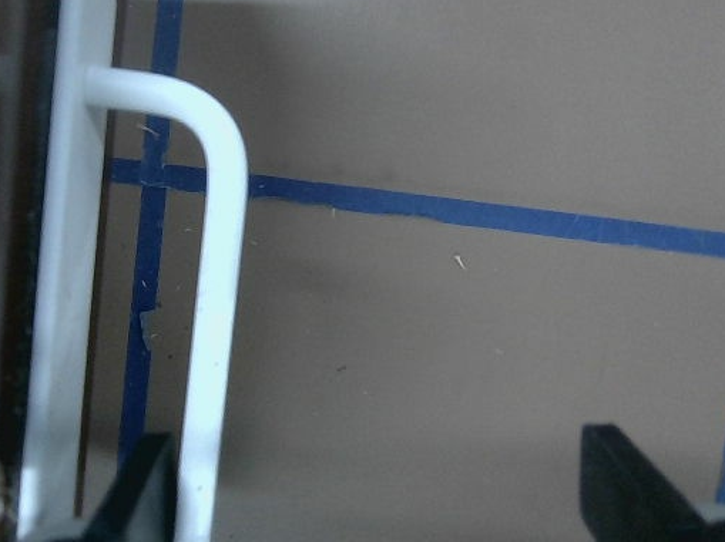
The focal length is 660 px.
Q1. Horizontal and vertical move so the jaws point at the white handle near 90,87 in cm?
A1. Left 5.4cm, up 8.3cm

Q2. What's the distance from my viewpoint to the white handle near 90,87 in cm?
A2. 11.7cm

